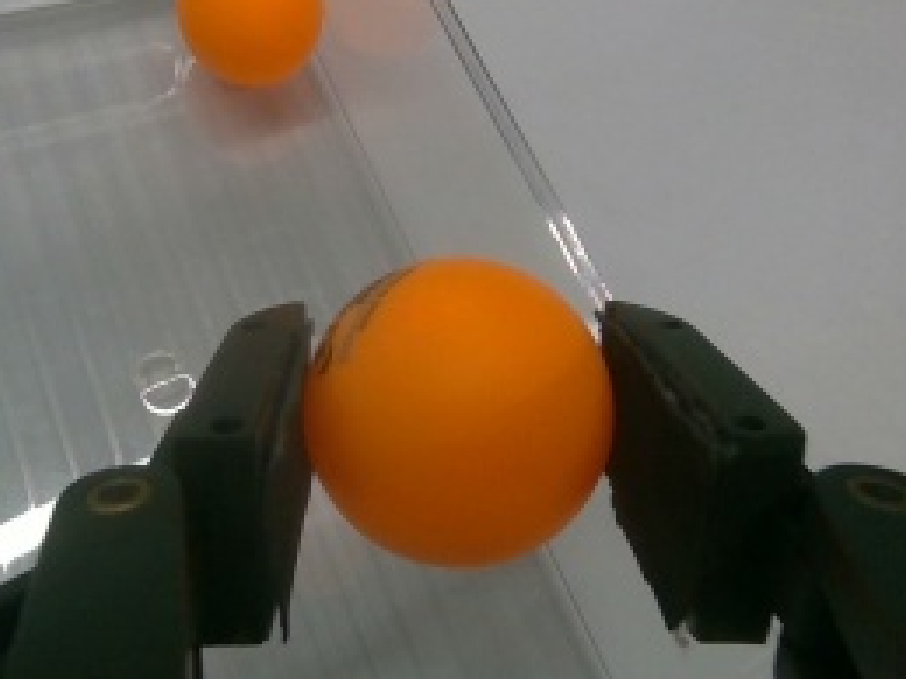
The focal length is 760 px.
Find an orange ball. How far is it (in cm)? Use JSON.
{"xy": [453, 411], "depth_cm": 8.2}
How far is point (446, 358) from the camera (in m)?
0.083
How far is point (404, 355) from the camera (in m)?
0.084
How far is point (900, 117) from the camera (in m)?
0.280
